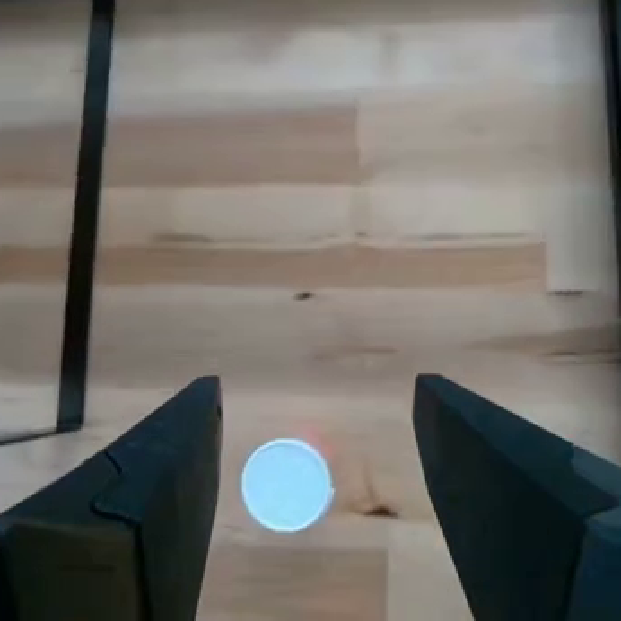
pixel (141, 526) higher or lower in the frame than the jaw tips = Lower
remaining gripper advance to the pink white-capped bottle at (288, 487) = 0.046 metres
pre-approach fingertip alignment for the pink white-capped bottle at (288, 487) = Left by 0.006 metres and down by 0.057 metres
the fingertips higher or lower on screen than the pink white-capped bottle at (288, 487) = Higher
